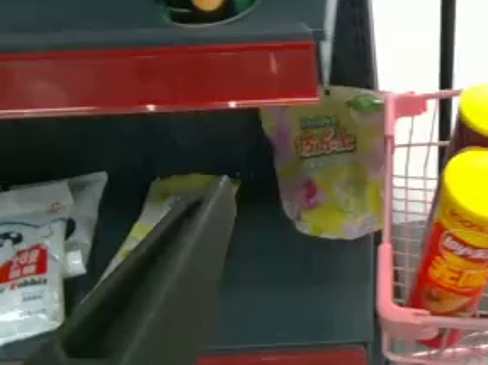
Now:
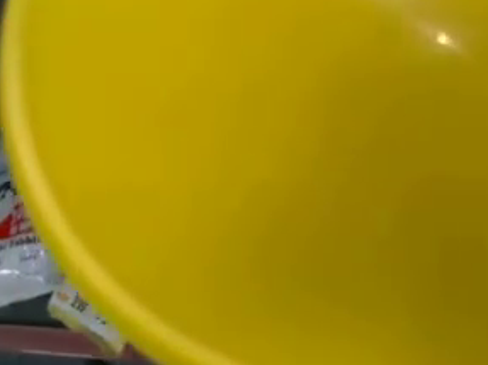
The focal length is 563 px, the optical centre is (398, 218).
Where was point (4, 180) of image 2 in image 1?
[1, 231]
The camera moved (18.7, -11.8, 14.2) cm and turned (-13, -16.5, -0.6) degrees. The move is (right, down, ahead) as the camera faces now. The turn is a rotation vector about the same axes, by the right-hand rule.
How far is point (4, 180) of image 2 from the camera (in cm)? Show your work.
Same point in image 1: (1, 231)
Lens distortion: small
With the camera's turn undone = (1, 231) rotated by (13, 16.5, 0.6) degrees = (203, 105)
Parallax in x = 203 − 4 = 199 px
Pixels from centre = 203 − 398 = -195 px
Depth = (focal length × move right − pixels from centre × move ahead) ÷ parallax = (563 × 18.7 − (-195) × 14.2) ÷ 199 = (10528.1 − (-2769)) ÷ 199 = 13297.1 ÷ 199 = 66.8 cm
